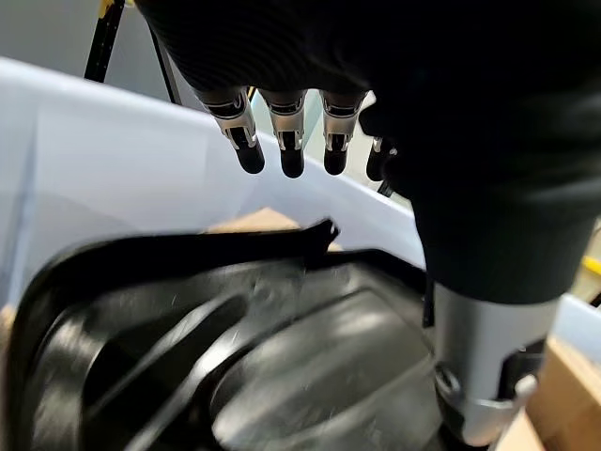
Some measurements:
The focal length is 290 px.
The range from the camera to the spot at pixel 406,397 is 6in.
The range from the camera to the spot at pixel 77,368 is 5in.
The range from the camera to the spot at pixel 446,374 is 3in.
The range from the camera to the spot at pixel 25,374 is 5in.
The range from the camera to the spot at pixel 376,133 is 3in.
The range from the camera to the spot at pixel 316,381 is 6in.
